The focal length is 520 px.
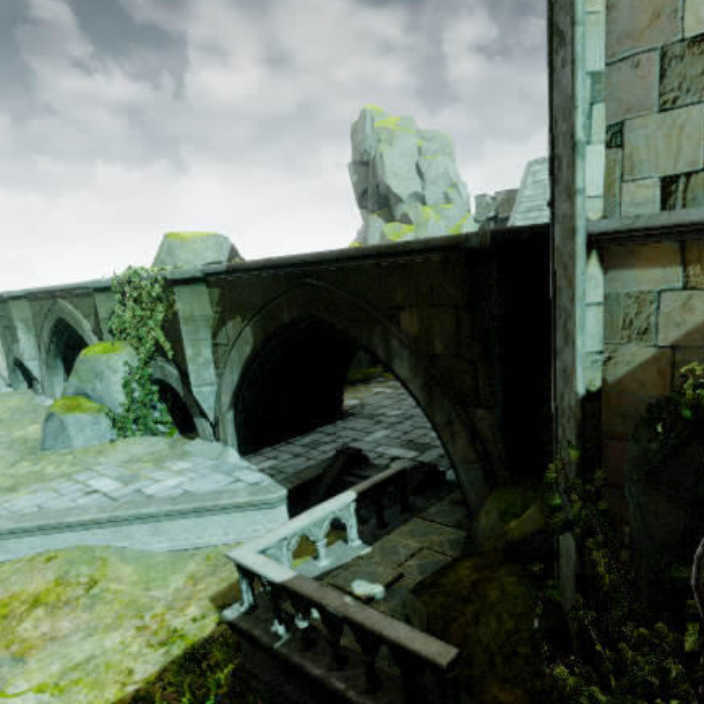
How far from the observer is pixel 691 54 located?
380 cm

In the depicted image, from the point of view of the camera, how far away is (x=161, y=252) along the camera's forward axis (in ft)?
70.4

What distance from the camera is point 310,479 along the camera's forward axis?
1195 cm

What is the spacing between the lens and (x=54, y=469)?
14.8 m

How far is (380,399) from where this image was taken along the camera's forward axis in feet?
61.7

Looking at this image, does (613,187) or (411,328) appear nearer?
(613,187)

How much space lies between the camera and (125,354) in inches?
657

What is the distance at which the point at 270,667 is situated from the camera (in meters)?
6.96

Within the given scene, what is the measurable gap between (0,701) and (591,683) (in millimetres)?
8476

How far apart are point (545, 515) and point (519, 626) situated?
1283 millimetres

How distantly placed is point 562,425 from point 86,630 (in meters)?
8.92

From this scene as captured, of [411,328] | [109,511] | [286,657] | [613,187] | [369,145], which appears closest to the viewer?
[613,187]

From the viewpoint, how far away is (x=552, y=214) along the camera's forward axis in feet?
15.9

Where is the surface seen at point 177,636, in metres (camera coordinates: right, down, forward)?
(-2.84, 4.72, 8.52)

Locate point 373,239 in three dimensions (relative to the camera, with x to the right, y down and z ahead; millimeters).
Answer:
(2392, -10780, 51618)

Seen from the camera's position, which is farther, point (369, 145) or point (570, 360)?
point (369, 145)

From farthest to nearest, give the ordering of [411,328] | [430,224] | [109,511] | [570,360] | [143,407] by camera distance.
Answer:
[430,224], [143,407], [109,511], [411,328], [570,360]

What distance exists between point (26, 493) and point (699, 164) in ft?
48.9

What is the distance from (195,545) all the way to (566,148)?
10516 millimetres

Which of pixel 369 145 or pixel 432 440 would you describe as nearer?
pixel 432 440

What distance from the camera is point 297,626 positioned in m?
6.78

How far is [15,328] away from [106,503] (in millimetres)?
18109

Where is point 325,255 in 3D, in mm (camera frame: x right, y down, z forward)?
(-462, -1821, 10299)
